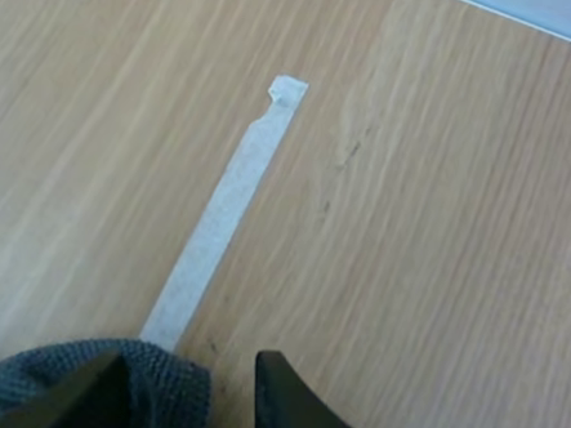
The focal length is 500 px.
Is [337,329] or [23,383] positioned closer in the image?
[23,383]

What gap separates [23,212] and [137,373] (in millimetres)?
73

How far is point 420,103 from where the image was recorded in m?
0.18

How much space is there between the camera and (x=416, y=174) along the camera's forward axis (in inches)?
6.71

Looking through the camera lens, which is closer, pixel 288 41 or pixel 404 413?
pixel 404 413

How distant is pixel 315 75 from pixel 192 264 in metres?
0.08

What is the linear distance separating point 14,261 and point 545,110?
0.19 meters

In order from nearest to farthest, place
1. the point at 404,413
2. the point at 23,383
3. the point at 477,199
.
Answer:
1. the point at 23,383
2. the point at 404,413
3. the point at 477,199

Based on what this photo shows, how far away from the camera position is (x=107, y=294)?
15.3 centimetres

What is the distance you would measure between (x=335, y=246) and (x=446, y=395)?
2.18 inches

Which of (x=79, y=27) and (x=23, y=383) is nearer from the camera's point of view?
(x=23, y=383)

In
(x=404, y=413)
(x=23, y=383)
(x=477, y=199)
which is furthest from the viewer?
(x=477, y=199)

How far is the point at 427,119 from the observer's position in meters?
0.18

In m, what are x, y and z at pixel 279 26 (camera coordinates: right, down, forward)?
(-0.003, -0.068, 0.185)

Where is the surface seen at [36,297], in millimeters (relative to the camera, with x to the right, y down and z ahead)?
(-79, 26, 151)

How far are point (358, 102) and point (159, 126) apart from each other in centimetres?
7.0

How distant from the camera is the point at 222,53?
180 mm

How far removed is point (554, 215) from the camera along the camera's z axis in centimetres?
16.9

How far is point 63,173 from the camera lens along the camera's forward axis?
164mm

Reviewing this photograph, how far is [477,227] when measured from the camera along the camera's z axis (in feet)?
0.55

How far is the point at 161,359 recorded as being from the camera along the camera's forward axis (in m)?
0.13

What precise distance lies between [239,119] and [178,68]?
2.9 centimetres

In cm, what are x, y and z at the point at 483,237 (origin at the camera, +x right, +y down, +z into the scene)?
(6.4, 0.8, 16.5)
